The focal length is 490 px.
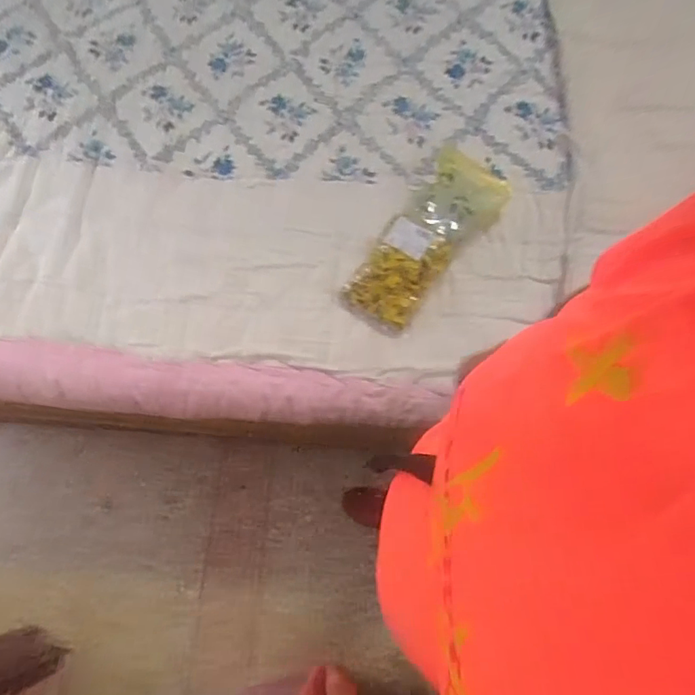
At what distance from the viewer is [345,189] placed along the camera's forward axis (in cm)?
104.8

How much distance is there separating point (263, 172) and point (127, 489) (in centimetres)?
88.0

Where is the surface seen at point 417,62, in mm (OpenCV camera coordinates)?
(162, -657, 1140)

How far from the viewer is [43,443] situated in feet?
4.345

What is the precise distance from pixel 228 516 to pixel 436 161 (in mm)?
1001

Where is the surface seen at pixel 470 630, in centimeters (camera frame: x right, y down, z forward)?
(6.5, 15.0, 26.1)

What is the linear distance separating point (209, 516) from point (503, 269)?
0.953 metres

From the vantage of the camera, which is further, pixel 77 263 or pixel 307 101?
pixel 307 101

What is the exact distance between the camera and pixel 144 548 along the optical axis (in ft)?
4.120

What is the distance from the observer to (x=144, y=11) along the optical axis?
1.208 meters

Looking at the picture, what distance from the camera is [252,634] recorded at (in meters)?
1.170

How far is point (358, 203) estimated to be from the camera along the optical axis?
1.034 metres

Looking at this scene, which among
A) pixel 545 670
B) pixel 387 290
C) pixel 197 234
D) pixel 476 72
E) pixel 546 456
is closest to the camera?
pixel 545 670

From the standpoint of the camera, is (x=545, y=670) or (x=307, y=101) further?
(x=307, y=101)

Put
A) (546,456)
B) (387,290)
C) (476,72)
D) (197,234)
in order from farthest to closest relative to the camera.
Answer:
(476,72) → (197,234) → (387,290) → (546,456)

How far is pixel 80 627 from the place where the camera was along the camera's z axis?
116.9 centimetres

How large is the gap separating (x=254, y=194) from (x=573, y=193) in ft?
2.176

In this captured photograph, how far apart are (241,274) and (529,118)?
0.713 metres

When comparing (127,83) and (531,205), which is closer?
(531,205)

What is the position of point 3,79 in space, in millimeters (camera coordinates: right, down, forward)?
(-781, -607, 1121)

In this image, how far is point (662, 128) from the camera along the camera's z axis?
3.368 feet

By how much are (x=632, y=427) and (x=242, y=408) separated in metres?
0.768

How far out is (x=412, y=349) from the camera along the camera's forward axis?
0.913m
